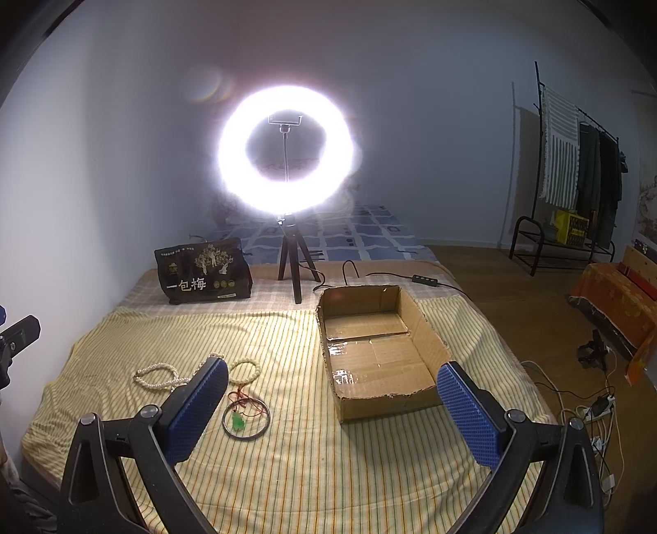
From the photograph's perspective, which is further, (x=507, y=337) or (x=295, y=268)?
(x=507, y=337)

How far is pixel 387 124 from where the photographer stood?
4.889ft

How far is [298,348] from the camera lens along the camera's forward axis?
44.1 centimetres

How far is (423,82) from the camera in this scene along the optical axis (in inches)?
51.51

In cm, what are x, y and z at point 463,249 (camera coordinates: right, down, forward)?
(109.1, -29.7, 186.9)

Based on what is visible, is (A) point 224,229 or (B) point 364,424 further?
(A) point 224,229

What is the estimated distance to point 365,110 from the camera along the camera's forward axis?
4.739ft

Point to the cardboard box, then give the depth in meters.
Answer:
[427,328], 0.394 meters

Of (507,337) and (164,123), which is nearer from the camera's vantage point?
(164,123)

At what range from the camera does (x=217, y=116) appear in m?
1.122

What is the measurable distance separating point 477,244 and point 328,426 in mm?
2122

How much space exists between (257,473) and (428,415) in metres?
0.240

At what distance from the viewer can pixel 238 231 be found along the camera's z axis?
1176mm

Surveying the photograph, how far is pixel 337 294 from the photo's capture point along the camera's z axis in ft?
1.646

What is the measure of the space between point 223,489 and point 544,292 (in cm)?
184.9

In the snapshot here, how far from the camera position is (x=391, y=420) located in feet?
0.994

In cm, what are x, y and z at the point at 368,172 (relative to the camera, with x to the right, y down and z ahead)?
(27.1, -80.2, 166.2)

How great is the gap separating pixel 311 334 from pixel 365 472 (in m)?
0.280

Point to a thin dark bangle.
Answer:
(246,421)
